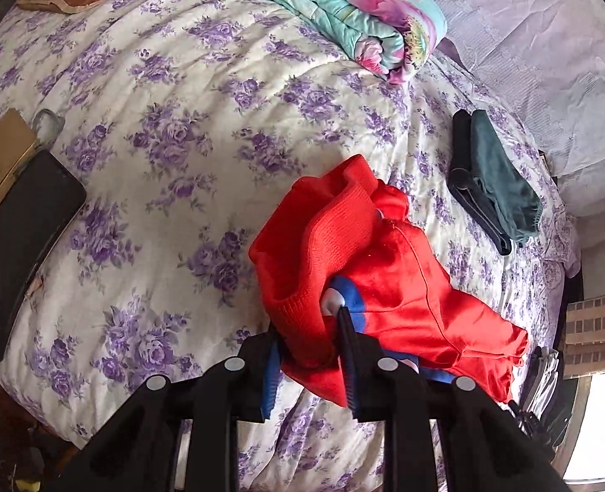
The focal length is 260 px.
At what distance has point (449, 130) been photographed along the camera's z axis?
420 mm

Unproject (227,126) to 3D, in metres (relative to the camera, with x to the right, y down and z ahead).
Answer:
(-0.066, -0.106, 0.204)

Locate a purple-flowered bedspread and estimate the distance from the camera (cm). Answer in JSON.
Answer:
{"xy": [165, 144], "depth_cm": 17.5}

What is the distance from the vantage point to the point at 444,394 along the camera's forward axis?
0.196ft

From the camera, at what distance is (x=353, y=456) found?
194 millimetres

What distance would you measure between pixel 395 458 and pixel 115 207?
203mm

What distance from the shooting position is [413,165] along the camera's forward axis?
32.0 centimetres

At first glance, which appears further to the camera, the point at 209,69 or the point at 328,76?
the point at 328,76

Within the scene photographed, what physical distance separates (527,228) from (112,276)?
63.3 centimetres

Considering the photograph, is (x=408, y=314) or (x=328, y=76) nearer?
(x=408, y=314)

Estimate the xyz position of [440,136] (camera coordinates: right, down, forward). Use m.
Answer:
(0.246, -0.199, 0.387)

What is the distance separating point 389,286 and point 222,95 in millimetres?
218

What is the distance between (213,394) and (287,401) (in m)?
0.149

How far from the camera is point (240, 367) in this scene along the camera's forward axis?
7.4 cm

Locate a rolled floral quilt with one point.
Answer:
[353,19]

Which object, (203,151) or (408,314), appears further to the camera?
(203,151)

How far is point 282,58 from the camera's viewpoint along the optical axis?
0.246 metres

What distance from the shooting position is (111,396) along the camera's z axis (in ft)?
0.380

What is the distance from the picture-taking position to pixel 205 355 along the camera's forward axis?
0.507 ft
